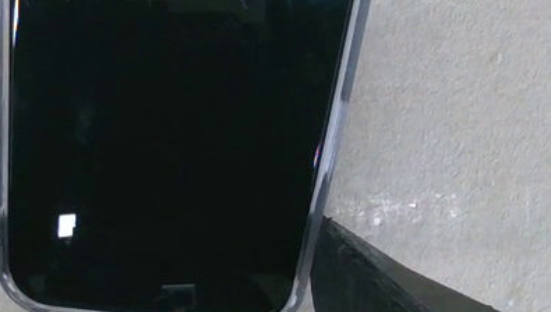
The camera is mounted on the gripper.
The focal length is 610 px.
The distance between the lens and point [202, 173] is 0.137 meters.
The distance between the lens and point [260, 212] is 0.143 meters.
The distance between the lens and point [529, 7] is 0.146 meters.
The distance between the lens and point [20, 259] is 0.137 meters.
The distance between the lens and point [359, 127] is 0.149 meters.
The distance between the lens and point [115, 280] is 0.142 meters.
